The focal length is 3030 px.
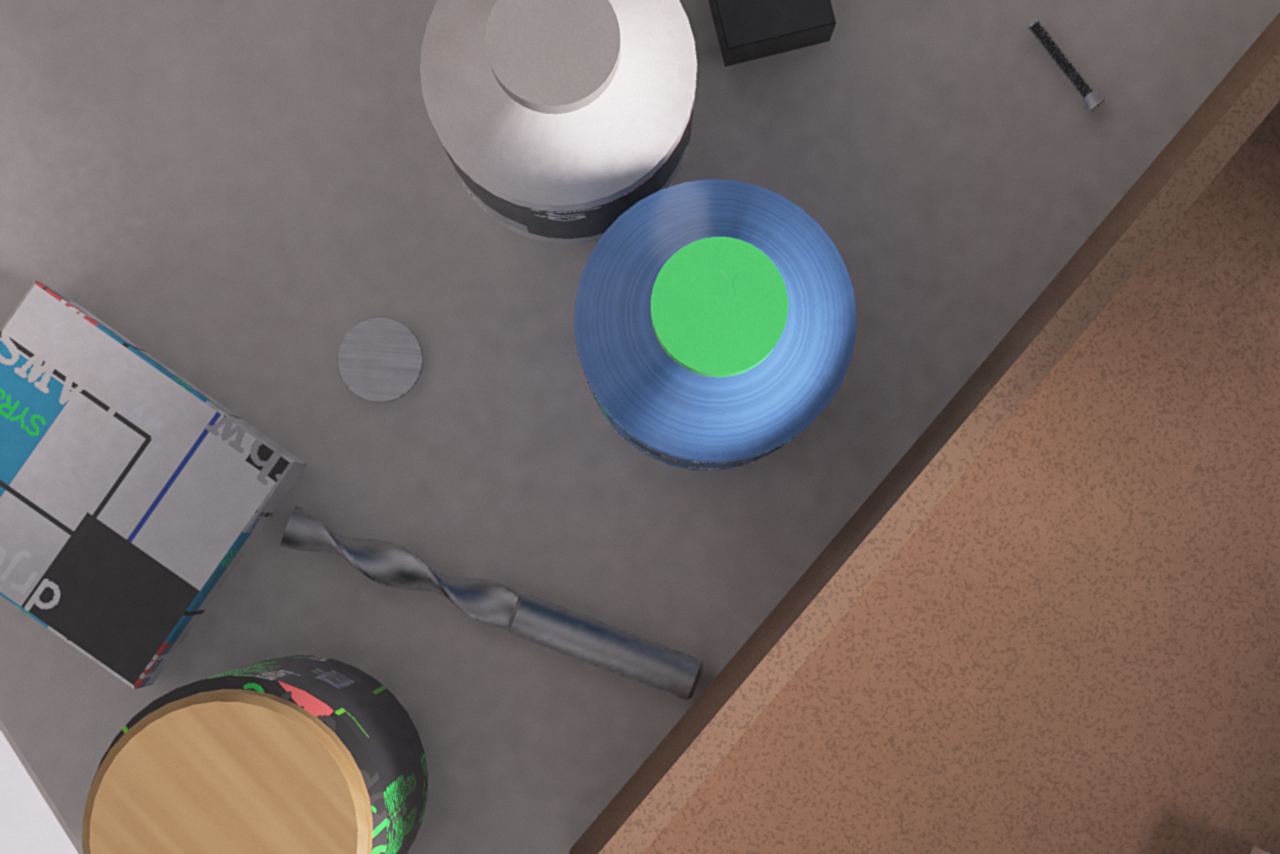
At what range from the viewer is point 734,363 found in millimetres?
660

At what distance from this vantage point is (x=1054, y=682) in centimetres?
79.6

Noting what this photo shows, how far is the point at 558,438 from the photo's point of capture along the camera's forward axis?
801 mm

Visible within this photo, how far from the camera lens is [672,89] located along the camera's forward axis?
0.70 metres

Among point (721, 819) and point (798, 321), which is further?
point (721, 819)

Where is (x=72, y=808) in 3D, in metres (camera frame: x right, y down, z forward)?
(-0.149, 0.100, 0.798)

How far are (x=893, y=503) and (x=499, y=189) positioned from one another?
0.12 m

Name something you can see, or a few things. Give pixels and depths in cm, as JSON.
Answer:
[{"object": "bottle", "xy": [560, 106], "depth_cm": 67.2}, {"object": "bolt", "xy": [1070, 72], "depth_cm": 80.0}]

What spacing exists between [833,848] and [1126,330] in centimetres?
15.6

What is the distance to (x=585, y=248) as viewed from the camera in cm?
80.3

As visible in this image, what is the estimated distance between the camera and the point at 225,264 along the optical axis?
80.3 centimetres

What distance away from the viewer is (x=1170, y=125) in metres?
0.80

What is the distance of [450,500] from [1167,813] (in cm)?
20.5

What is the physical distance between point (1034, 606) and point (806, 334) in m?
0.14

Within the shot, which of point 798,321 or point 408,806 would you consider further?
point 408,806

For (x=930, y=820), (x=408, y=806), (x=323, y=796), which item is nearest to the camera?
(x=323, y=796)

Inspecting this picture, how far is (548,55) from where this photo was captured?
2.200ft

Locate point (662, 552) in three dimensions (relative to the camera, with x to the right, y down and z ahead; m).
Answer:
(0.006, 0.033, 0.800)
